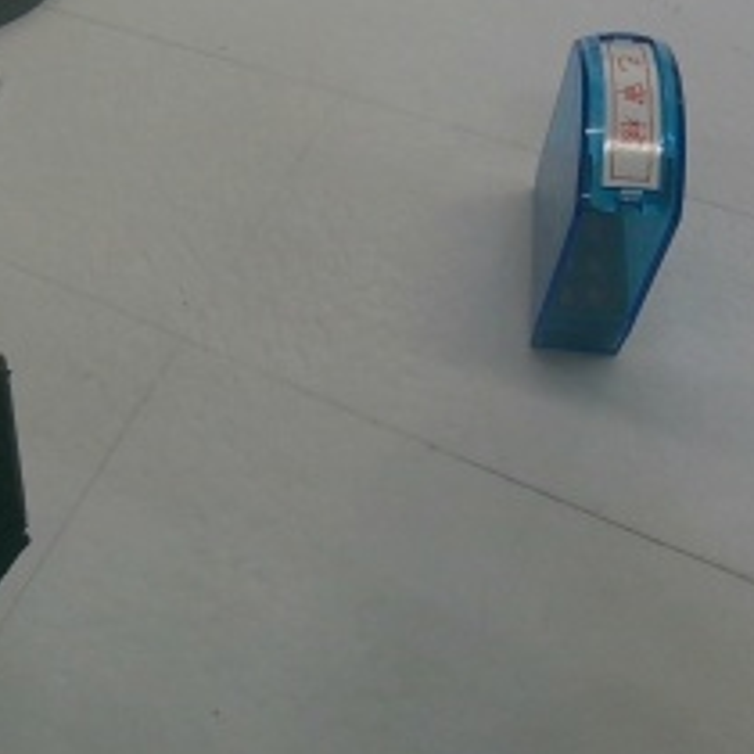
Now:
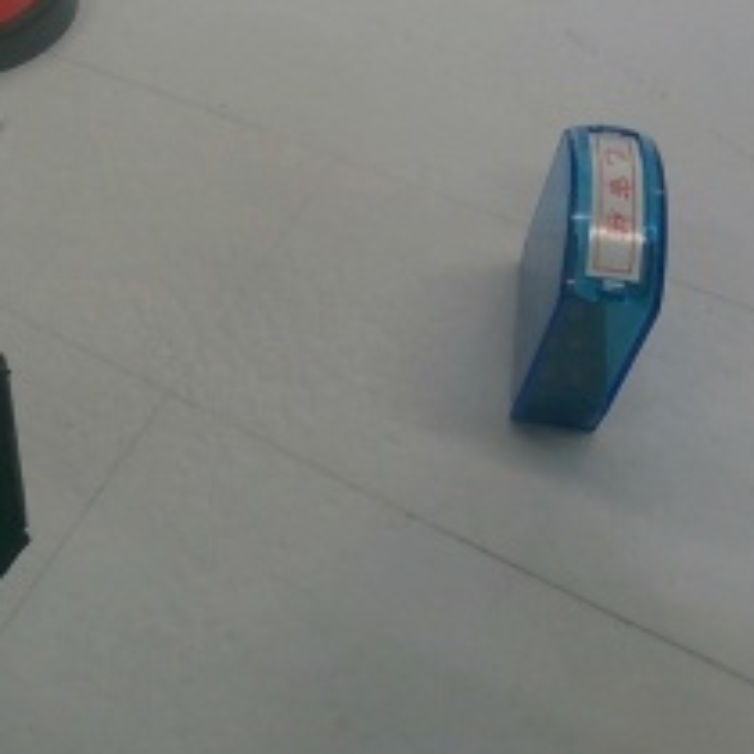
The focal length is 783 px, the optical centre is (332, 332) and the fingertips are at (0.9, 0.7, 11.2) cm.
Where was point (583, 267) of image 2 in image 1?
[599, 180]
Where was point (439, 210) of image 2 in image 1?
[449, 141]
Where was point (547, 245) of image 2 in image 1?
[561, 167]
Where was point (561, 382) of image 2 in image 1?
[581, 305]
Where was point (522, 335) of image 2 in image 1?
[539, 261]
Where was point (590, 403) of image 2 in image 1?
[611, 325]
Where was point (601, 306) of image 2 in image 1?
[619, 217]
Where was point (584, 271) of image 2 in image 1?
[600, 184]
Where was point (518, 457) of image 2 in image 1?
[541, 383]
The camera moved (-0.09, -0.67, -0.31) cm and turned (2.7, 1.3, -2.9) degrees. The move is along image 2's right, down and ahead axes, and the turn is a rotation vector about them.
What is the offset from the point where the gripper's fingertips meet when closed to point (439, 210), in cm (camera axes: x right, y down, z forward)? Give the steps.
Same point in image 1: (449, 141)
Lens distortion: small
Corrected for the turn = (449, 141) rotated by (-2.7, -1.3, 2.9) degrees = (438, 186)
Disparity in y = 186 − 210 = -24 px
Pixels from centre = 186 − 332 = -146 px
Depth = (focal length × move down − pixels from centre × move ahead) ÷ disparity = (783 × (-0.67) − (-146) × (-0.31)) ÷ (-24) = (-524.61 − 45.26) ÷ (-24) = -569.87 ÷ (-24) = 23.7 cm
Right of the camera = (x − centre x) × depth ÷ focal length = (439 − 332) × 23.7 ÷ 783 = 3.2 cm
Down from the camera = (y − centre y) × depth ÷ focal length = (210 − 332) × 23.7 ÷ 783 = -3.7 cm
Offset = (right, down, depth) − fingertips = (3.2, -3.7, 23.7) − (0.9, 0.7, 11.2) = (2.3, -4.4, 12.5) cm
If I closed now, would that point be between the fingertips? no
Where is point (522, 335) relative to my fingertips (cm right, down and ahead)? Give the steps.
Same point in image 1: (539, 261)
Lens distortion: small
Corrected for the turn = (539, 261) rotated by (-2.7, -1.3, 2.9) degrees = (522, 308)
Disparity in y = 308 − 335 = -27 px
Pixels from centre = 308 − 332 = -24 px
Depth = (focal length × move down − pixels from centre × move ahead) ÷ disparity = (783 × (-0.67) − (-24) × (-0.31)) ÷ (-27) = (-524.61 − 7.44) ÷ (-27) = -532.05 ÷ (-27) = 19.7 cm
Right of the camera = (x − centre x) × depth ÷ focal length = (522 − 332) × 19.7 ÷ 783 = 4.8 cm
Down from the camera = (y − centre y) × depth ÷ focal length = (335 − 332) × 19.7 ÷ 783 = 0.1 cm
Offset = (right, down, depth) − fingertips = (4.8, 0.1, 19.7) − (0.9, 0.7, 11.2) = (3.9, -0.6, 8.5) cm
If I closed now, would that point be between the fingertips? no
